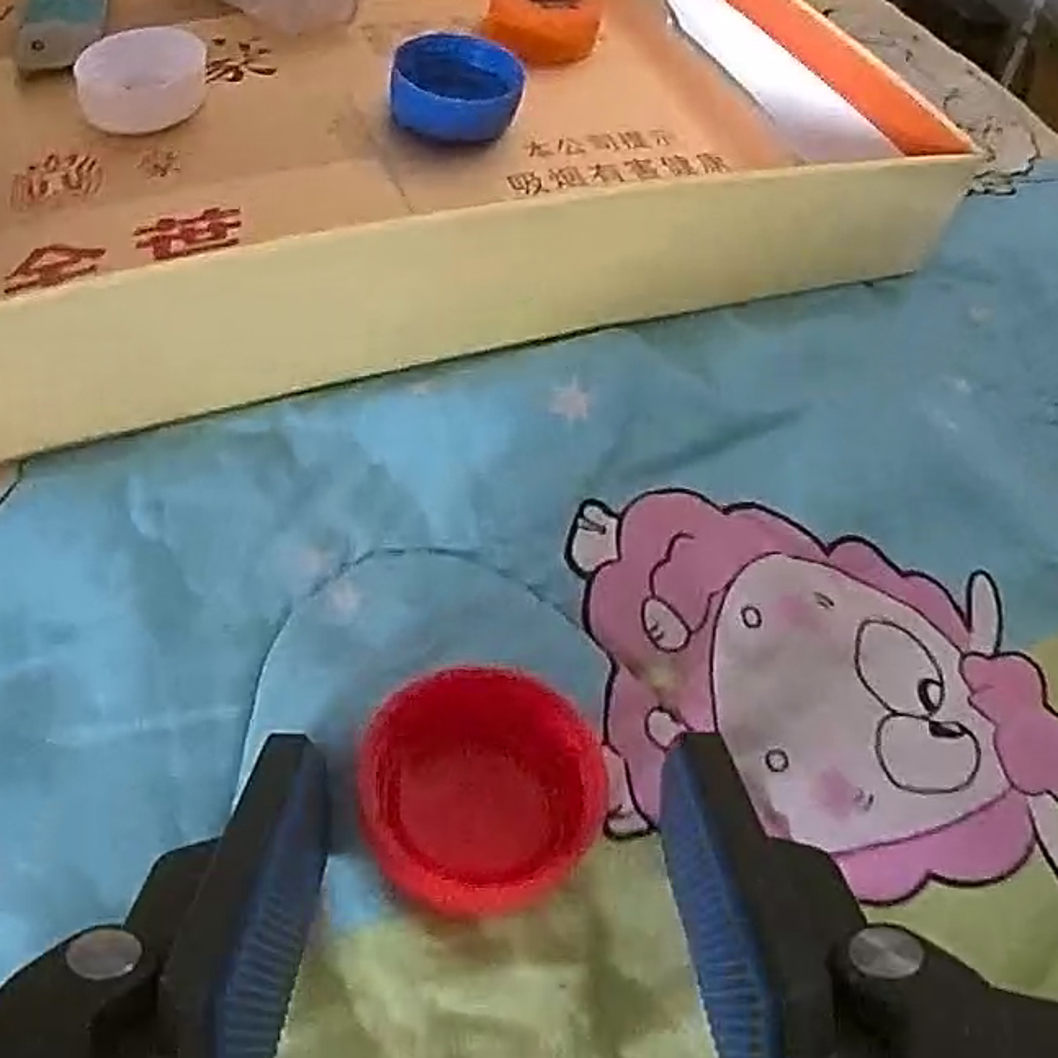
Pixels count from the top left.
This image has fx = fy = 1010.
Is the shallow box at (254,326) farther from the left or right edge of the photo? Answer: right
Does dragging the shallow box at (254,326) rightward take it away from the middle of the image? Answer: no
